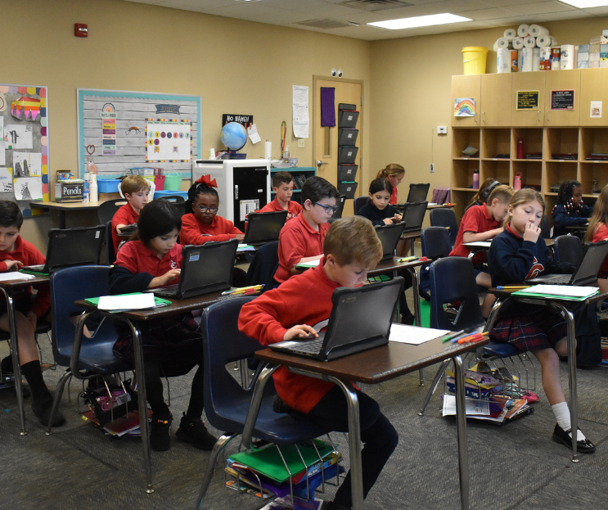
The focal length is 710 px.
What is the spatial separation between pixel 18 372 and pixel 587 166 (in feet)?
23.5

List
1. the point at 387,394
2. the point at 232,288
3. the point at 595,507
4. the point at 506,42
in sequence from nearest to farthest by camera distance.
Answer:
the point at 595,507
the point at 232,288
the point at 387,394
the point at 506,42

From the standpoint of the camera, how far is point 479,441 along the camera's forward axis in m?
3.30

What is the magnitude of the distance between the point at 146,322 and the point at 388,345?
1.26 metres

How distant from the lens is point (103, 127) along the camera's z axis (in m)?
7.34

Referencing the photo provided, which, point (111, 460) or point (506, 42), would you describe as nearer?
point (111, 460)

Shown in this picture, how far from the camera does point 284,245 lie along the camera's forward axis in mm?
3792

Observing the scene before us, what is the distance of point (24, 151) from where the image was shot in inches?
267

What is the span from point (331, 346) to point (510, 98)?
7.33 meters

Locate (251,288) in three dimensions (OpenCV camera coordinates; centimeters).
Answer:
(-23, 15, 314)

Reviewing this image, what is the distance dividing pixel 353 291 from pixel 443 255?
306cm

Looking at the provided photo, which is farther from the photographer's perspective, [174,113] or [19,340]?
[174,113]

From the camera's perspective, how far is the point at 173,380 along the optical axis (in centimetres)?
421

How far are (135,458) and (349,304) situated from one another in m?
1.55

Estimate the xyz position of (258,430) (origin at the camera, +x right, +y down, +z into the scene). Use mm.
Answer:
(-147, 565, 2317)

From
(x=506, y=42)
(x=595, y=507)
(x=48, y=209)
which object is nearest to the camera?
(x=595, y=507)

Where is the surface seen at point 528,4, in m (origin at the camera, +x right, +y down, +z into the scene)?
(2.39, -2.67, 7.51)

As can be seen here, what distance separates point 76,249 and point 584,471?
2.73 metres

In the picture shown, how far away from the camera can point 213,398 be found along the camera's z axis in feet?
8.25

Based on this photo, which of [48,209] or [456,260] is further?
[48,209]

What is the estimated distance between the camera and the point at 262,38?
28.8ft

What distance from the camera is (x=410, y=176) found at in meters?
10.2

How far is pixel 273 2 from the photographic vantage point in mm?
7474
